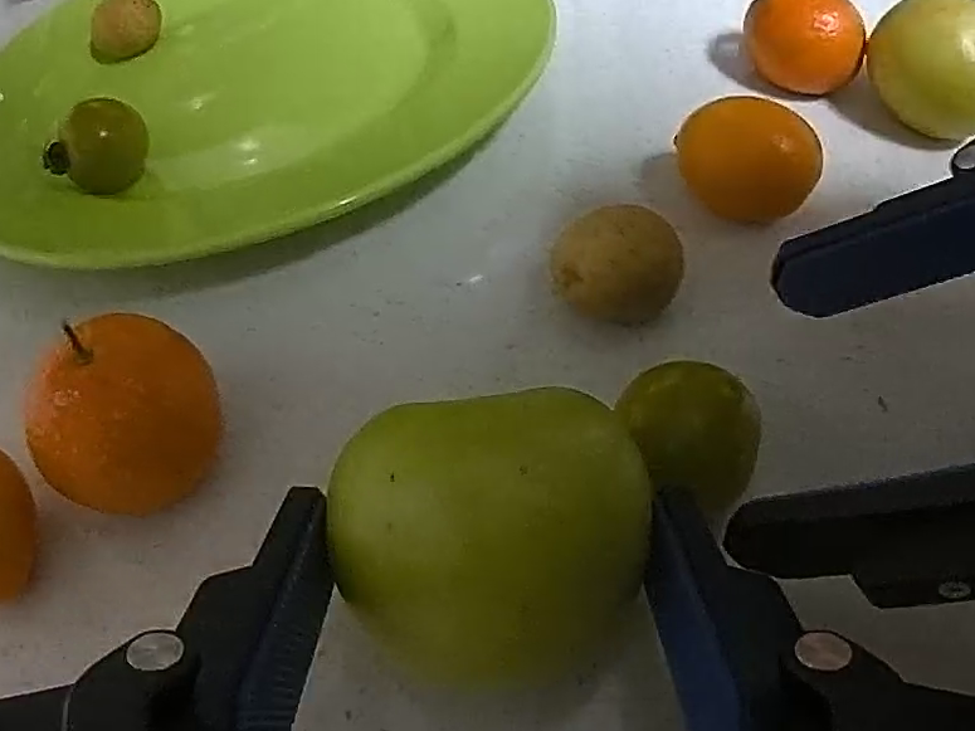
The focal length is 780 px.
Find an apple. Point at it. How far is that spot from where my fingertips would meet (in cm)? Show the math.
Where the fingertips would meet: pixel (486, 509), depth: about 13.1 cm
Apple: pixel (484, 524), depth: about 9.6 cm
Forward = object depth - fingertip depth = 9.6 - 13.1 = -3.5 cm
Right of the fingertips: about 0.0 cm
Down from the fingertips: about -0.7 cm
Straight-line distance = sqrt(forward^2 + right^2 + down^2) = sqrt((-3.5)^2 + 0.0^2 + (-0.7)^2) = 3.6 cm
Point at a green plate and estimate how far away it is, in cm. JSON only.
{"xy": [331, 58], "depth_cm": 25.3}
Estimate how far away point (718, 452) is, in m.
0.13
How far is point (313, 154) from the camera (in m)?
0.21
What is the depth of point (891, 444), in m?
0.15
